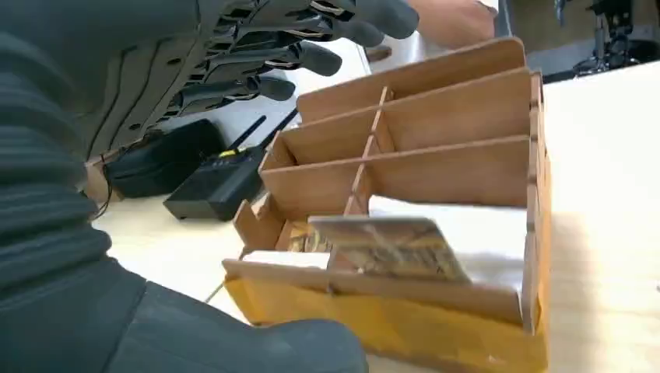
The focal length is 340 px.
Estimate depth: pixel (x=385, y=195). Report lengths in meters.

0.234

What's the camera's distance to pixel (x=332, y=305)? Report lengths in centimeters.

20.2

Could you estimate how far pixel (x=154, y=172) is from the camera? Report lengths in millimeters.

737

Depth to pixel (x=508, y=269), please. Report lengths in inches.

6.1

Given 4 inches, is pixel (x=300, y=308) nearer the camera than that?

No.

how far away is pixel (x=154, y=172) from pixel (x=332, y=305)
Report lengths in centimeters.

67.9

